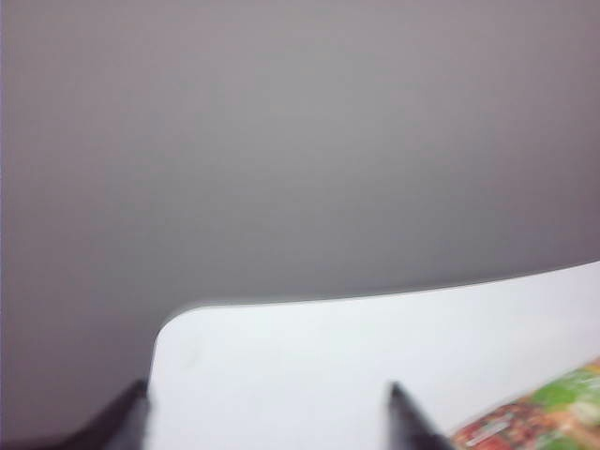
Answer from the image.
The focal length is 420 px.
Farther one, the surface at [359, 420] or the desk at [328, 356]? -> the desk at [328, 356]
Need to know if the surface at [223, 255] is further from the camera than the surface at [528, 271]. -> no
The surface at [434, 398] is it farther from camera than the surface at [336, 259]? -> no
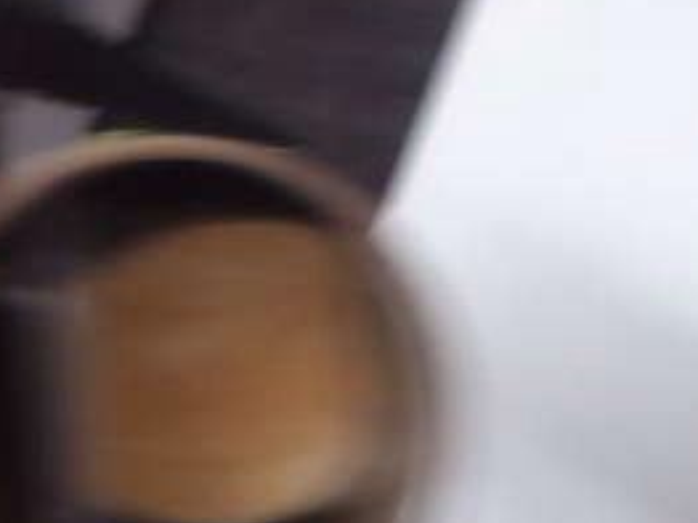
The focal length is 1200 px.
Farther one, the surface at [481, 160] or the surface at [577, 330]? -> the surface at [481, 160]
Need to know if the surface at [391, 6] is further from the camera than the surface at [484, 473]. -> yes
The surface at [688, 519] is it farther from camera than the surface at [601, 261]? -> no
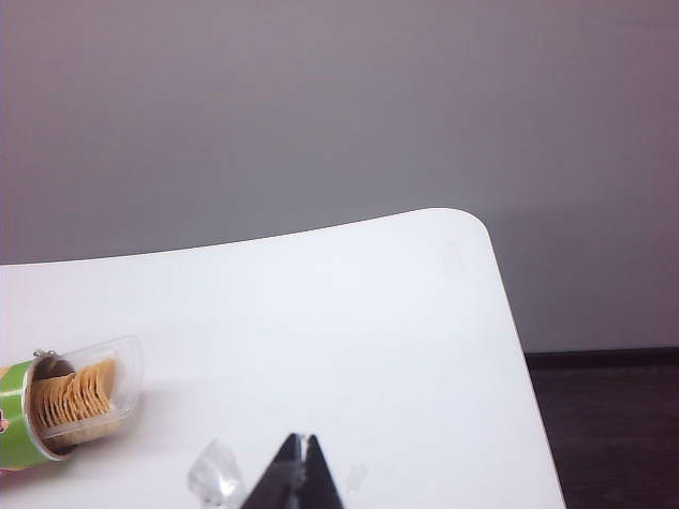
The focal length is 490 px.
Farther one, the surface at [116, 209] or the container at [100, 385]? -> the surface at [116, 209]
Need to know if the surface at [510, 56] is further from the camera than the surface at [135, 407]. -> yes
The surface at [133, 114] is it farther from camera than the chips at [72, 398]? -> yes
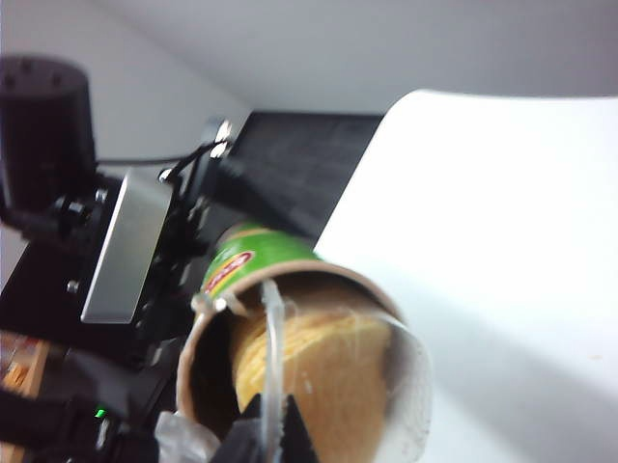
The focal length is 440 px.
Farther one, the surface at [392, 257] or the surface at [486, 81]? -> the surface at [486, 81]
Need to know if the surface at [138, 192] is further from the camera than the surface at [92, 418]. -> no
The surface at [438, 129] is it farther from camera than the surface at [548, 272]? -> yes
